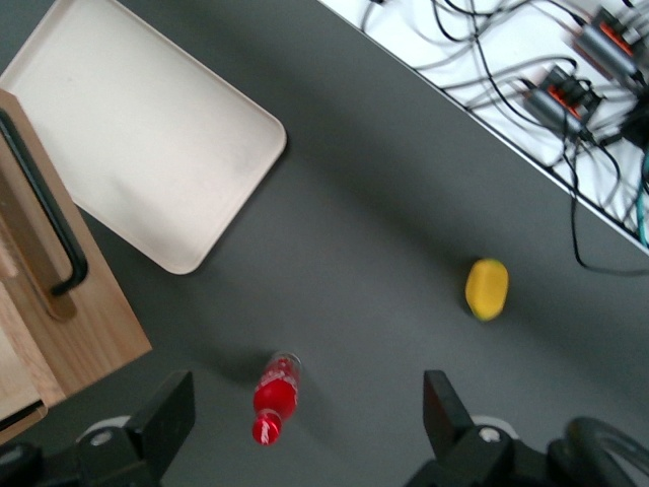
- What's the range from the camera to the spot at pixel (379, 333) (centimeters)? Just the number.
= 58.2
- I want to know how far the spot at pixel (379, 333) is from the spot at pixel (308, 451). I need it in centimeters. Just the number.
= 20.9
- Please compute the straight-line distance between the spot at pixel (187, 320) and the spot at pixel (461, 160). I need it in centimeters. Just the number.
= 47.1
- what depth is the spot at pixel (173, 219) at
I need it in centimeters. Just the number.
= 57.2
